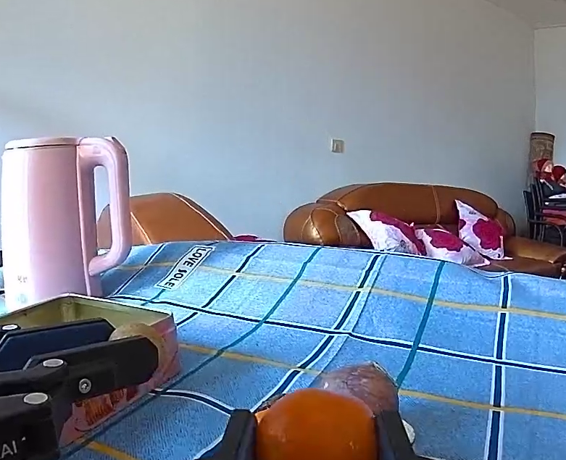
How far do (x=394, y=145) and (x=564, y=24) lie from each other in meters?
2.662

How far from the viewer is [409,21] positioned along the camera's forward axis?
10.524ft

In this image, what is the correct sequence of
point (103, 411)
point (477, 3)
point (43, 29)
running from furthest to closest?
1. point (477, 3)
2. point (43, 29)
3. point (103, 411)

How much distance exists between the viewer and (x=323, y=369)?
336 mm

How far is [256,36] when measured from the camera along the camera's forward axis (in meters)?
2.653

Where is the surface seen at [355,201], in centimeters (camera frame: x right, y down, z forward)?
(45.5, -18.9, 280.1)

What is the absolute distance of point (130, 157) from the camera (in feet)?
7.795

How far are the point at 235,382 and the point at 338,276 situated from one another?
21.6cm

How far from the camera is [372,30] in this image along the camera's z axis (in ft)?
10.021

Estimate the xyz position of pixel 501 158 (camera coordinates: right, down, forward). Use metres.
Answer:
(2.045, -0.750, 3.856)

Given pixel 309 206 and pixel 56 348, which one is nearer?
pixel 56 348

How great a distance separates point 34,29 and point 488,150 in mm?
3688

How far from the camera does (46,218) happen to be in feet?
1.594

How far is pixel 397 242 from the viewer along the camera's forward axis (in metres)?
2.387

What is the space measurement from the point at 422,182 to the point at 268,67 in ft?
4.975

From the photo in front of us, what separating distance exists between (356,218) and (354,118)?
859 mm

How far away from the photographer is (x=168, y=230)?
135.0cm

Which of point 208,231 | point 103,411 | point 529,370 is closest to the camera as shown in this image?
point 103,411

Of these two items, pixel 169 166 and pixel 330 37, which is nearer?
pixel 169 166

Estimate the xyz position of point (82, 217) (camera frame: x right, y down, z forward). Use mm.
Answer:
(-248, -23, 514)

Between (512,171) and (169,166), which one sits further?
(512,171)

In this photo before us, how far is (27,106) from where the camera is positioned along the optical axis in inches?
81.23

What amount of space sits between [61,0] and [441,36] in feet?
9.490
